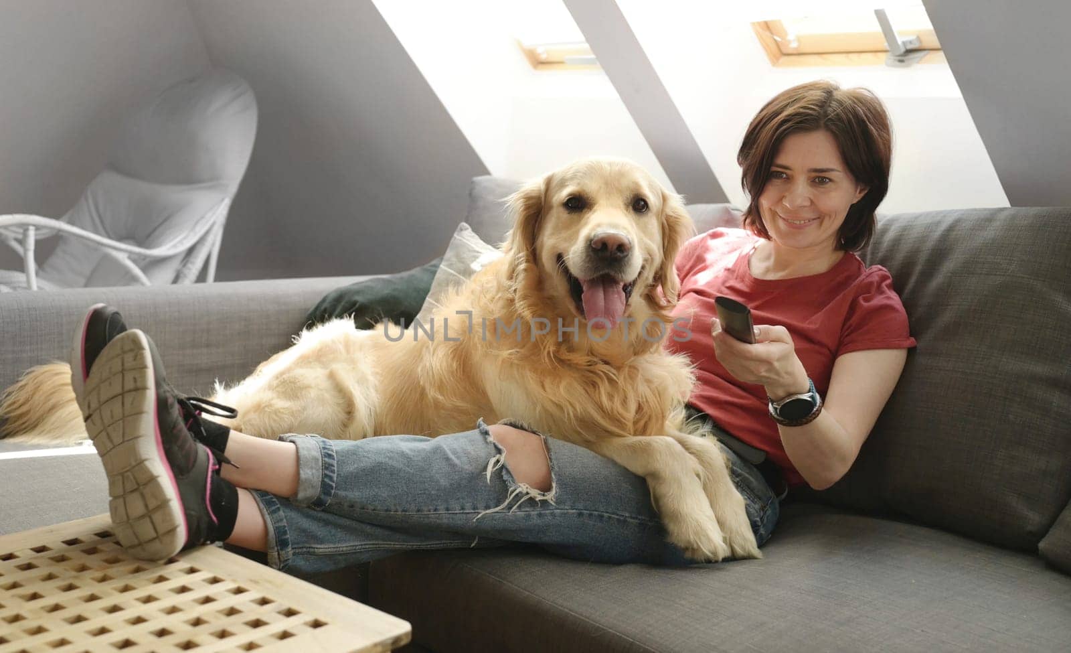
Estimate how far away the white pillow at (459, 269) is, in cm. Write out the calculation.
Edges: (415, 321), (494, 246)
Actual span ≈ 28.4 cm
Apparent span = √((494 - 415)² + (321 - 246)²) = 109 px
Focal length ≈ 940 px
Depth = focal length × actual span / apparent span = 940 × 28.4 / 109 = 244.9 cm
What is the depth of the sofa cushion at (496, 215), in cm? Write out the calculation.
Edges: (504, 177), (487, 243)
Actual span ≈ 19.4 cm
Apparent span = √((504 - 487)² + (243 - 177)²) = 68 px
Depth = focal length × actual span / apparent span = 940 × 19.4 / 68 = 268.2 cm
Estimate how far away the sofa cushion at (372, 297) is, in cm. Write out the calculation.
Edges: (303, 327), (430, 290)
Actual span ≈ 35.4 cm
Apparent span = √((430 - 303)² + (327 - 290)²) = 132 px
Depth = focal length × actual span / apparent span = 940 × 35.4 / 132 = 252.1 cm
